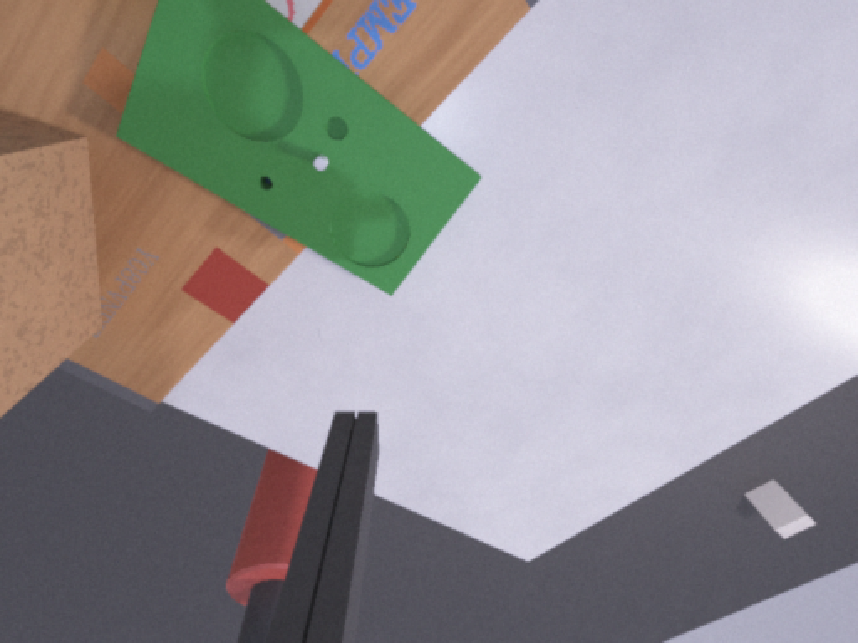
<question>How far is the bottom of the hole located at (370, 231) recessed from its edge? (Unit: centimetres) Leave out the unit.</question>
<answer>0.3</answer>
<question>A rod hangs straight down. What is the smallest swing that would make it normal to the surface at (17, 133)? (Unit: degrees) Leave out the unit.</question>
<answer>90</answer>
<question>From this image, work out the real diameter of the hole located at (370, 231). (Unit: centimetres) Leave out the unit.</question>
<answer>4.0</answer>
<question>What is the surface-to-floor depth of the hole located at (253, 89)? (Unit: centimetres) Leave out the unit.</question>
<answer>0.3</answer>
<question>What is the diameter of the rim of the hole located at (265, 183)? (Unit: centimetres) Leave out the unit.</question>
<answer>0.6</answer>
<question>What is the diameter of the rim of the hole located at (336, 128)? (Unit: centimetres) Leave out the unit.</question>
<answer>1.0</answer>
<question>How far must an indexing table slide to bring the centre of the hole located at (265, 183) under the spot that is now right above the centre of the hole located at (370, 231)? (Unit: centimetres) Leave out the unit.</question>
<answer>5.3</answer>
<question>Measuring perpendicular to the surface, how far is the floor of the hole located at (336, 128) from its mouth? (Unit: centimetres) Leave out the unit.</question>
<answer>0.4</answer>
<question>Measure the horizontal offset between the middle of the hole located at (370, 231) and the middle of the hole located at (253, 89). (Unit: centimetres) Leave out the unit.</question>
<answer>7.6</answer>
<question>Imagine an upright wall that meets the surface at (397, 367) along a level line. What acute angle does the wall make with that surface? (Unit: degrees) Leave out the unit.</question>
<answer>90</answer>
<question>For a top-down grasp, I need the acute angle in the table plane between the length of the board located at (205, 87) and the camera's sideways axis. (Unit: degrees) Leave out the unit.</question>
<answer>37</answer>
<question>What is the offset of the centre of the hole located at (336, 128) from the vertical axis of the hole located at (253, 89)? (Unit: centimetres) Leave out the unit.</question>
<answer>3.5</answer>
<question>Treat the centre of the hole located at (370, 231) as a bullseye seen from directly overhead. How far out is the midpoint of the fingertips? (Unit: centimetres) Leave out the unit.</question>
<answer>1.3</answer>
